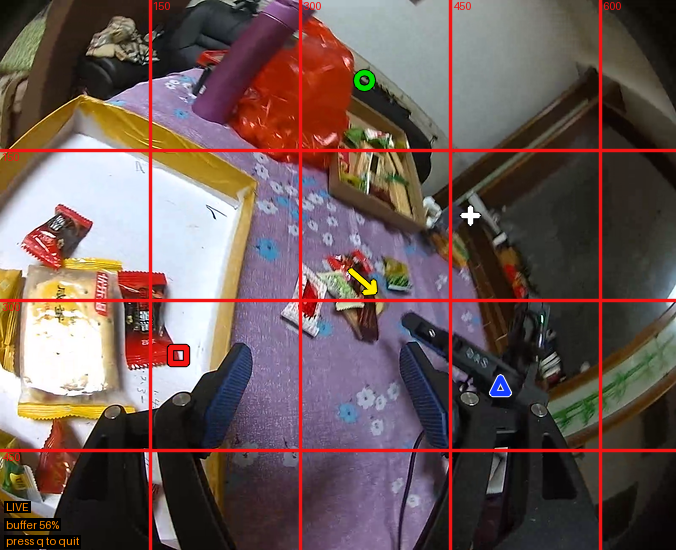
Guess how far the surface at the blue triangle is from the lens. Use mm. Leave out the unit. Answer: 168
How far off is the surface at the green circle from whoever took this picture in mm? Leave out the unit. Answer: 1269
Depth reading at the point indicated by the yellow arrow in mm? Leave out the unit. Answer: 318
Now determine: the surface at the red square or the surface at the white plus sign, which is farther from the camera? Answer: surface at the white plus sign
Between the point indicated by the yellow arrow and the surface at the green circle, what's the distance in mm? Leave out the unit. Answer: 1577
